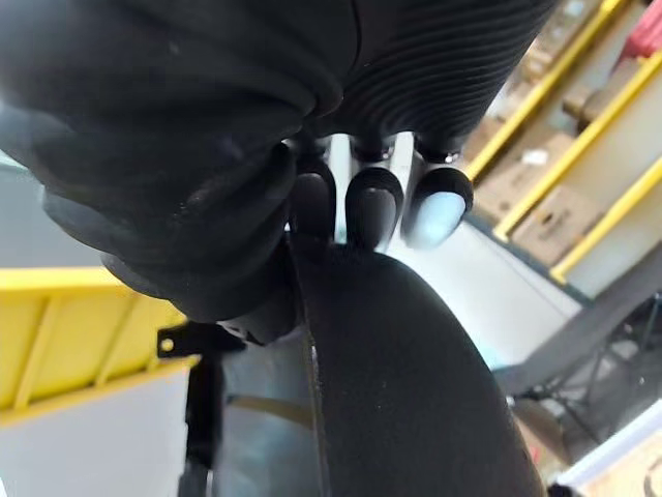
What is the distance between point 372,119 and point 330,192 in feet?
0.111

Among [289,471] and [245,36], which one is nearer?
[245,36]

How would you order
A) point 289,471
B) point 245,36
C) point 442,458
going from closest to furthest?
point 245,36 → point 442,458 → point 289,471

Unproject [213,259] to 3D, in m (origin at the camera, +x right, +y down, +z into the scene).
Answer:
(-0.025, 0.000, 0.073)

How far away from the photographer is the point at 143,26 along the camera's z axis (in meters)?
0.038

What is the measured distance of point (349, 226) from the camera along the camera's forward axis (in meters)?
0.129

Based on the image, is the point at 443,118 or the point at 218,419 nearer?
the point at 443,118

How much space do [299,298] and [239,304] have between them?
17 mm

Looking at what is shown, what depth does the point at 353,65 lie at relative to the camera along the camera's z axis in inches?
2.45

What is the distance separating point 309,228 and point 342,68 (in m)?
0.067

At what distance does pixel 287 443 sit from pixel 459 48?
0.130 meters

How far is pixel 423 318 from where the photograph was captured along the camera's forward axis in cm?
8.9

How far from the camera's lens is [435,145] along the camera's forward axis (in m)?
0.105

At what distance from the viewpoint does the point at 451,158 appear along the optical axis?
0.373ft

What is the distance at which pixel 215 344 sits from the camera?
0.532ft

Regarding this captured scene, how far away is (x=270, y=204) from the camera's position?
7.0 cm

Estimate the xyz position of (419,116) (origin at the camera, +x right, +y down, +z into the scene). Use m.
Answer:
(0.027, -0.041, 0.088)

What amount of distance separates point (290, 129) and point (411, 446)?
74mm

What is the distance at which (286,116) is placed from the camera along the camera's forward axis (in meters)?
0.061

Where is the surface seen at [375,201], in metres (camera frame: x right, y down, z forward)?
(0.020, -0.023, 0.118)

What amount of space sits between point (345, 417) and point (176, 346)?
0.130m

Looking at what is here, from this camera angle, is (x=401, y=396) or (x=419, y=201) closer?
(x=401, y=396)

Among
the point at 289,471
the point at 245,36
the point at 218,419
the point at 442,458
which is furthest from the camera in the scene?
the point at 218,419
